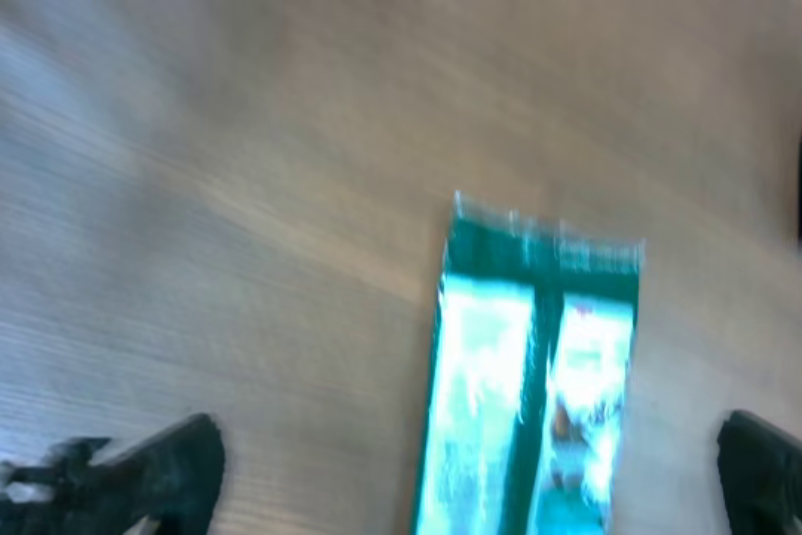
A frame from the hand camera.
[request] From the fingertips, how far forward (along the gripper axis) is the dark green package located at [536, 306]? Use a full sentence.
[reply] In the pointing direction, the distance still to close between the jaws and the dark green package located at [536, 306] is 0.162 metres.
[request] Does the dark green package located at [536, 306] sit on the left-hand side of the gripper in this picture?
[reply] No.
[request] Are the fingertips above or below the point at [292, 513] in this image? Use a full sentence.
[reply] The fingertips appear above the point at [292, 513] in the image.
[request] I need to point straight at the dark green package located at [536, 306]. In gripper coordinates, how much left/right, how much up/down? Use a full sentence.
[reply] The alignment correction needed for the dark green package located at [536, 306] in the gripper frame is 0.035 metres right and 0.065 metres down.
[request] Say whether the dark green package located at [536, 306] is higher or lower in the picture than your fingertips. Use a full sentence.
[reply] In the picture, the dark green package located at [536, 306] appears higher than the fingertips.
